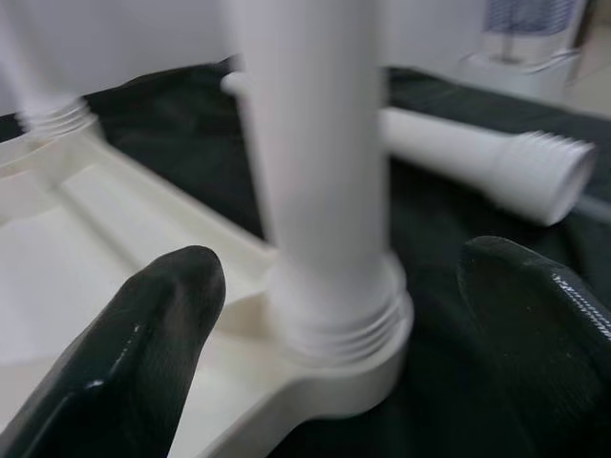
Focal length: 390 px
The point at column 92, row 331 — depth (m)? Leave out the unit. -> 0.062
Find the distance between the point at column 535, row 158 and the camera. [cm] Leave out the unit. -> 21.4
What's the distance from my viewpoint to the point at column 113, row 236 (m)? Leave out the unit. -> 0.245
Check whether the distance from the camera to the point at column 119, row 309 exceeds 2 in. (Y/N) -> Y
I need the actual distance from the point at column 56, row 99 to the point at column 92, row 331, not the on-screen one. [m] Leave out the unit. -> 0.349
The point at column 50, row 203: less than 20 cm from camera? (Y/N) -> N
